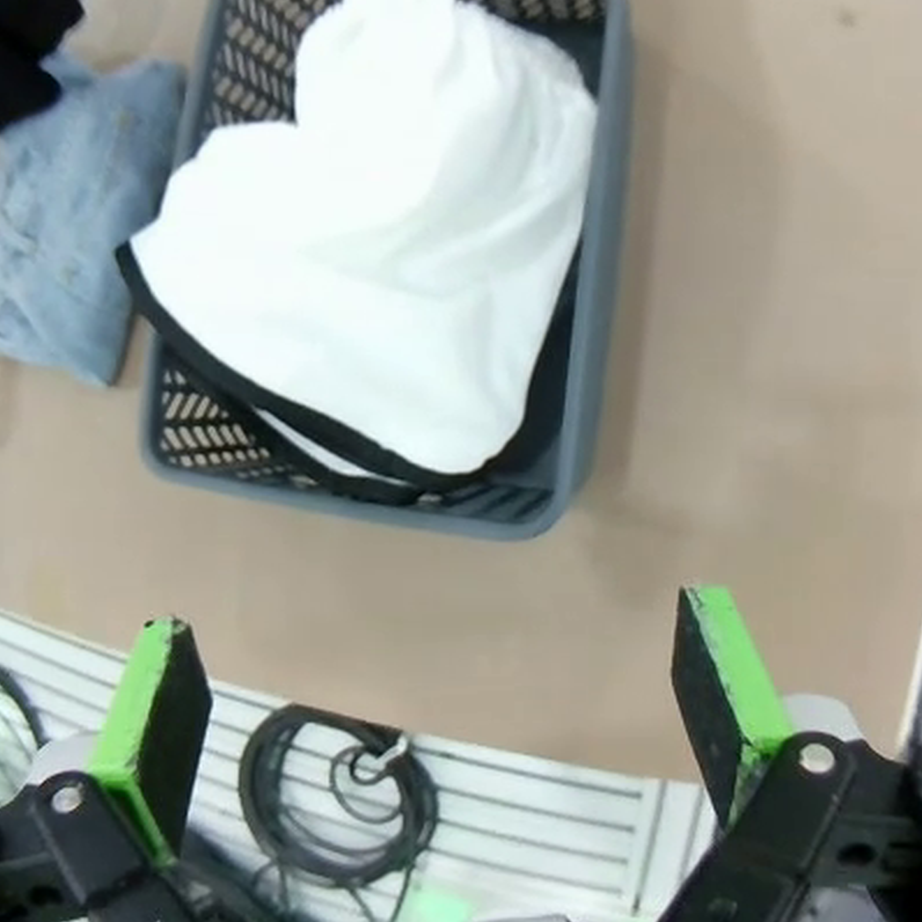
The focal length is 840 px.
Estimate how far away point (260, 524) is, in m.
0.529
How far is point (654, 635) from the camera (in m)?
0.457
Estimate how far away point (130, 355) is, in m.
0.562
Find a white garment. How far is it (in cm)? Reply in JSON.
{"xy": [367, 255], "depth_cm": 34.9}
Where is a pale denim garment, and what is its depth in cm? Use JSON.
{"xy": [84, 170], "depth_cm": 51.2}
